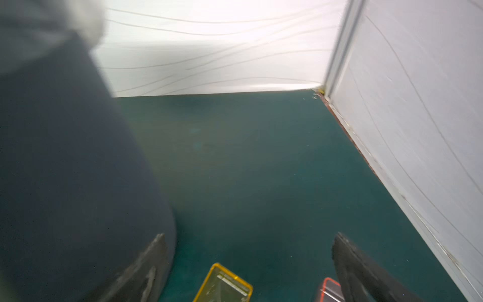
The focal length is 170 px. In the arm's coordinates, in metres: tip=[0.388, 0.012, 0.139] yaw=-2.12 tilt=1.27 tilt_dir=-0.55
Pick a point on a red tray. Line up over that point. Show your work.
Red tray: pixel (327, 287)
Spot straight below the gripper: (246, 284)
Gap right in the picture ≈ 0.086 m
Gap up in the picture ≈ 0.000 m
Picture right, in the arm's axes = (cos(yaw), sin(yaw)) = (cos(-2.12), sin(-2.12)) = (-0.522, -0.853)
Picture up, in the arm's axes = (-sin(yaw), cos(yaw)) = (0.853, -0.522)
Move = gap right × picture right + gap up × picture up = 0.086 × (-0.522, -0.853) + 0.000 × (0.853, -0.522) = (-0.045, -0.073) m
Goal = tip + move = (0.388, 0.012) + (-0.045, -0.073) = (0.343, -0.061) m
Length of the move = √((-0.045)² + (-0.073)²) = 0.086 m
Lined up before moving (within 0.02 m)? 0.086 ≥ 0.02, so no
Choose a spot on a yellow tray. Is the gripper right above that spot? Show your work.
Yellow tray: pixel (224, 285)
Spot straight below the gripper: (246, 284)
Gap right in the picture ≈ -0.021 m
Gap up in the picture ≈ -0.001 m
Picture right, in the arm's axes = (cos(yaw), sin(yaw)) = (cos(-2.12), sin(-2.12)) = (-0.522, -0.853)
Picture up, in the arm's axes = (-sin(yaw), cos(yaw)) = (0.853, -0.522)
Move = gap right × picture right + gap up × picture up = -0.021 × (-0.522, -0.853) + (-0.001) × (0.853, -0.522) = (0.010, 0.018) m
Goal = tip + move = (0.388, 0.012) + (0.010, 0.018) = (0.398, 0.030) m
Length of the move = √(0.010² + 0.018²) = 0.021 m
Lined up (within 0.02 m)? 0.021 ≥ 0.02, so no
